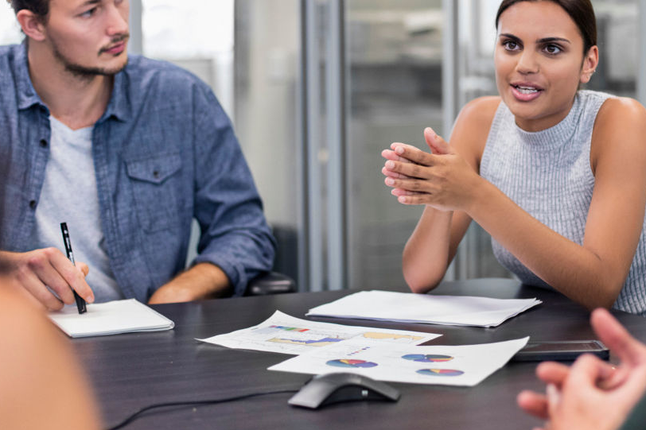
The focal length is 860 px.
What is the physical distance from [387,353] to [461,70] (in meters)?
2.91

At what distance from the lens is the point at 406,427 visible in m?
1.04

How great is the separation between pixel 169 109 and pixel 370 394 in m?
1.38

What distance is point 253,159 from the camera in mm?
4033

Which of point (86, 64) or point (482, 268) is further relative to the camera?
point (482, 268)

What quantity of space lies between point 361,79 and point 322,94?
204 mm

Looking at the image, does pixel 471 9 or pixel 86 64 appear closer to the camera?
pixel 86 64

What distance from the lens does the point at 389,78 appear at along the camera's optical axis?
161 inches

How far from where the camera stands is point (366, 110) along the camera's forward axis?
13.4 feet

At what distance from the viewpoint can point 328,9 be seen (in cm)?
395

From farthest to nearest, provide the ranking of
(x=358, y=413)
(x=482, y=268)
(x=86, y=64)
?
(x=482, y=268), (x=86, y=64), (x=358, y=413)

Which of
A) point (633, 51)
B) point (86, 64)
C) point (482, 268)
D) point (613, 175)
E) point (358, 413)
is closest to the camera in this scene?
point (358, 413)

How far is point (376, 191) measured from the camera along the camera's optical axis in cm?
415

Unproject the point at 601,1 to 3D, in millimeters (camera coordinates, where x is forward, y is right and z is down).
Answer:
(3610, 1208, -927)

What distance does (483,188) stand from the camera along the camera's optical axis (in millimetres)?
1692

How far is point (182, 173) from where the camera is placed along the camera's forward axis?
2.32 meters

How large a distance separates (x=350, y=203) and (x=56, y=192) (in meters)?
2.04

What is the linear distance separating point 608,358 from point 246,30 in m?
2.95

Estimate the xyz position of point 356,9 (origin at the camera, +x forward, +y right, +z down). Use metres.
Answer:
(4.01, 0.16, -0.97)

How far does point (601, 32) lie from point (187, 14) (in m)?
1.80

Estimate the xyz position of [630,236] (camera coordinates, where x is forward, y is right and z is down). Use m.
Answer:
(1.71, 0.62, 0.04)

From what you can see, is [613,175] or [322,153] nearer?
[613,175]

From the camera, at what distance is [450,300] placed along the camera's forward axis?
1.71 metres
